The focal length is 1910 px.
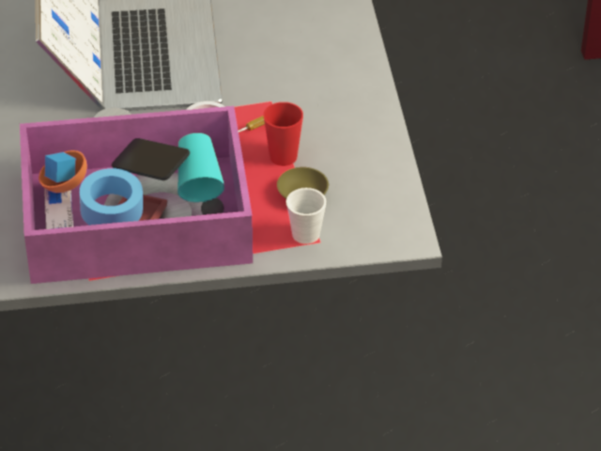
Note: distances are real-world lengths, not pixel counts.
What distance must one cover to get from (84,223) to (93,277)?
14.2 cm

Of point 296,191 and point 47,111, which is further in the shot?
point 47,111

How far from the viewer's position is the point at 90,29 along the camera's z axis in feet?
12.67

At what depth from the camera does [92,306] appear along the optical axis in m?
4.66

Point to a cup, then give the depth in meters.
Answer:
[306, 214], 3.422 meters

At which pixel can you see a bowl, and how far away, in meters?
(301, 180), 3.599 meters

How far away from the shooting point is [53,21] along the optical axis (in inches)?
146.07

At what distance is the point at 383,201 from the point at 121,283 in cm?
52.2

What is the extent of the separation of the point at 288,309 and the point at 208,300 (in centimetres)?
20.0

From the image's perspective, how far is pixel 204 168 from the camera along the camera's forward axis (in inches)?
134.60

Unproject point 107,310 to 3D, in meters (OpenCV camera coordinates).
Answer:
(-0.470, 0.207, 4.647)

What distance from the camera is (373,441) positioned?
14.294 feet

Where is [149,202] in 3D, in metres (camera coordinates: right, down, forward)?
(-0.280, -0.043, 3.540)

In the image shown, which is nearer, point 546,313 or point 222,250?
point 222,250

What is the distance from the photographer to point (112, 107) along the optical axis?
147.27 inches

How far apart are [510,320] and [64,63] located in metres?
1.47

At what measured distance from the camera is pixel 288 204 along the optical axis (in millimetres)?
3452

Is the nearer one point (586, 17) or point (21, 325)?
point (21, 325)

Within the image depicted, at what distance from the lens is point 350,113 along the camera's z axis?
374.9cm
